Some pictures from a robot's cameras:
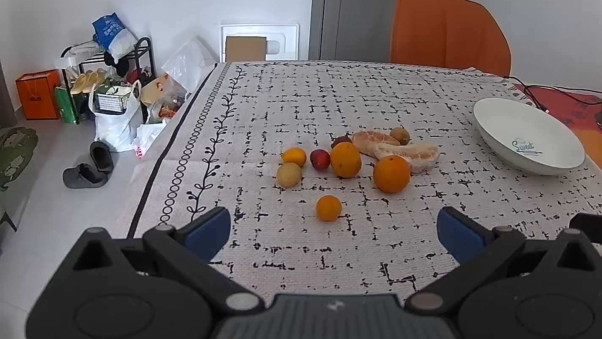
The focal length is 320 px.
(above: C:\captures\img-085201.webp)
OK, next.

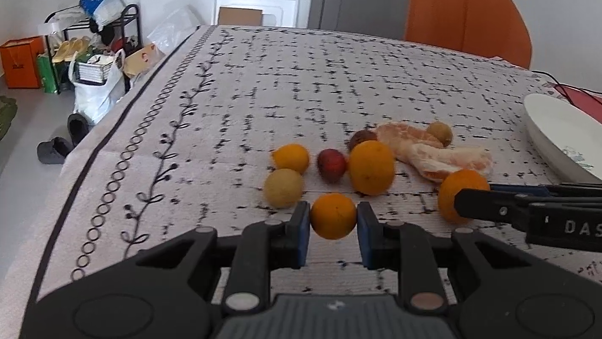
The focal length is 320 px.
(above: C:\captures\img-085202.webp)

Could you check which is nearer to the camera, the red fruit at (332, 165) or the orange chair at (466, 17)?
the red fruit
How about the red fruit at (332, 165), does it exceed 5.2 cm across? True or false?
false
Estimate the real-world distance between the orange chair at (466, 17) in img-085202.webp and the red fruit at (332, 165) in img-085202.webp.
81.1 cm
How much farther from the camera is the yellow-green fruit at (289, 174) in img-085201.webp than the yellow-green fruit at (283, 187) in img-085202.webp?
12.8 cm
